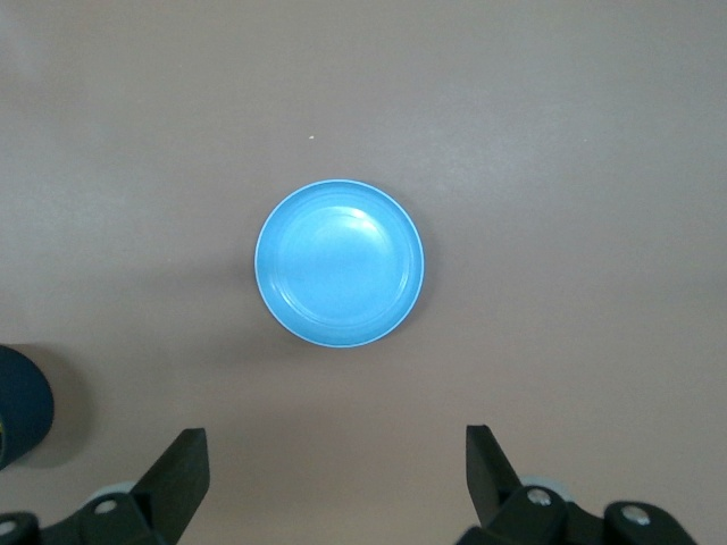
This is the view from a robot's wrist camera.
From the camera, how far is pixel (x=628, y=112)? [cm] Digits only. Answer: 49.3
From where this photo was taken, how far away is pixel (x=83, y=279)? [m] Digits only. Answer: 0.554
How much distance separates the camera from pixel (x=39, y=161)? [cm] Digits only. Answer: 53.5
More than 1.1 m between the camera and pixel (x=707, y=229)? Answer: no
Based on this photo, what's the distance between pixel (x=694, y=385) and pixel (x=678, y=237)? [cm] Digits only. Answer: 18.5
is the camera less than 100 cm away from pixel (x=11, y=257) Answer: yes
